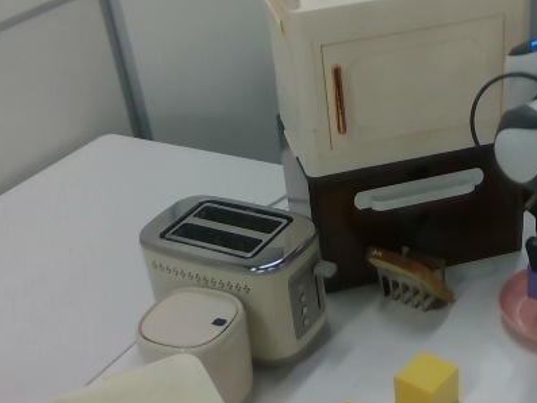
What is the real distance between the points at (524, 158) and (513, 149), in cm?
1.7
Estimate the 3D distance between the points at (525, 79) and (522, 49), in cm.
3.6
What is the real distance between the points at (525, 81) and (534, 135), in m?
0.130
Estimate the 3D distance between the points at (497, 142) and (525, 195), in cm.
18.6
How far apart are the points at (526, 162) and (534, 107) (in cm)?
6.5
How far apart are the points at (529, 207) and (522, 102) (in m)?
0.163
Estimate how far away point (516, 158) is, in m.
0.922
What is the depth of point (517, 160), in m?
0.921
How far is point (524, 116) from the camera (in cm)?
91.0
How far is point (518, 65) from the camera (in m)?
0.993
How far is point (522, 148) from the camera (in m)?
0.910
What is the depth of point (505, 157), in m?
0.936
